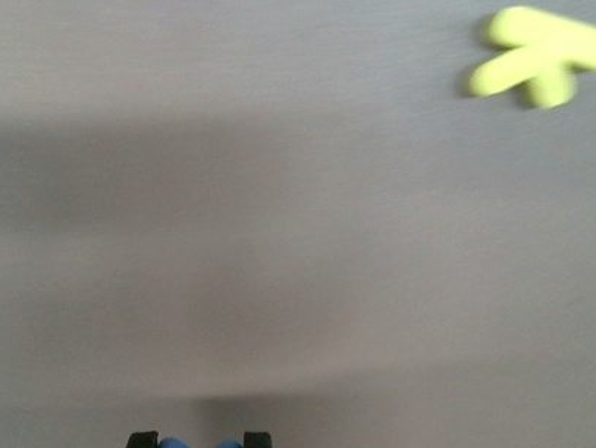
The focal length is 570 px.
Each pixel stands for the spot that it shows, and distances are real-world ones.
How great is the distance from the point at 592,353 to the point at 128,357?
14.5 cm

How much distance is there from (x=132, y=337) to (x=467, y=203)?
0.107m

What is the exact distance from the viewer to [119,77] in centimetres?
15.2

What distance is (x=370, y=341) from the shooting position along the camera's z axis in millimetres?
176

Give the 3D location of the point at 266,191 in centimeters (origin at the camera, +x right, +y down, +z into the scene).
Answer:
(-0.9, -0.9, 16.3)

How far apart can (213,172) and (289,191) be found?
0.073 feet

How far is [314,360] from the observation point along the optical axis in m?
0.176

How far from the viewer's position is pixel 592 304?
18.1 cm

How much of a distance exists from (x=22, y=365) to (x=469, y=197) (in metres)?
0.143

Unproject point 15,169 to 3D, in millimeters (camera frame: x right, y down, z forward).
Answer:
(-80, -16, 154)

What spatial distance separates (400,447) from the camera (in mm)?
186

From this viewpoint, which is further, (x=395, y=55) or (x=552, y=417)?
(x=552, y=417)

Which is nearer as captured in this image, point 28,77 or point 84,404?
point 28,77

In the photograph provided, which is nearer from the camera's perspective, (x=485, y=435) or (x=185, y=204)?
(x=185, y=204)

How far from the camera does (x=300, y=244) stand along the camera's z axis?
0.548 feet

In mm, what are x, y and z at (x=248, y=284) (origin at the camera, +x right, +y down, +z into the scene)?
(-15, 18, 168)

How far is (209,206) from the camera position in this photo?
0.162 meters

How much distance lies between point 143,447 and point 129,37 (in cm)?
10.9

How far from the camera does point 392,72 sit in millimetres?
159

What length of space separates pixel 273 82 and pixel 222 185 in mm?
31

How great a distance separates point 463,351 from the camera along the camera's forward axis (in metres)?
0.180
